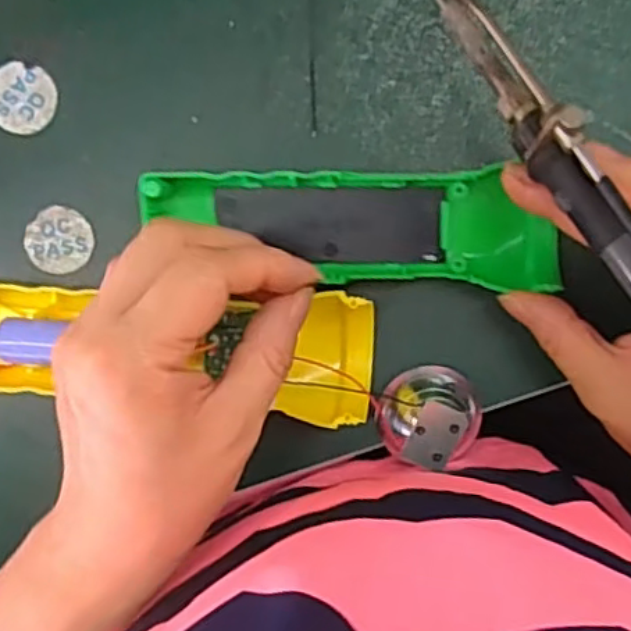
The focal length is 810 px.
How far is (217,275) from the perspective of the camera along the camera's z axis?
0.796 feet

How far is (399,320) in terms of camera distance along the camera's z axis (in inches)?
13.83

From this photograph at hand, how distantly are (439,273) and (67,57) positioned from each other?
0.171 metres

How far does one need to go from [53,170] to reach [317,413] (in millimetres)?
145

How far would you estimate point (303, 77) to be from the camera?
337mm

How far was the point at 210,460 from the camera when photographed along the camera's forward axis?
250mm

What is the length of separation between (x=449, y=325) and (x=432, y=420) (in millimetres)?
52

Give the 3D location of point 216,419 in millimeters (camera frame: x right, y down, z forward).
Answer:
(-30, 32, 251)

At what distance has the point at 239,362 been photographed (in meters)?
0.261

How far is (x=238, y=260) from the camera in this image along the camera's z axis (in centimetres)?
24.9

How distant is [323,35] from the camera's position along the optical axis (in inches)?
13.22

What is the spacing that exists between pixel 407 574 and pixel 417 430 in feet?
0.345

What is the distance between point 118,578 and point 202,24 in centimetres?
21.6

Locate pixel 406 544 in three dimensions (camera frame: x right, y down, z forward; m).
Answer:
(0.026, 0.065, 0.222)

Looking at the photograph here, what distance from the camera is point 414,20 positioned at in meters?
0.333

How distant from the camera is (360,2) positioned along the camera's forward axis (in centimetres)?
33.4

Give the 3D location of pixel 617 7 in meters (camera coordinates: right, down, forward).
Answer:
(0.124, -0.125, 0.328)

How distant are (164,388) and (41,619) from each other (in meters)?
0.087
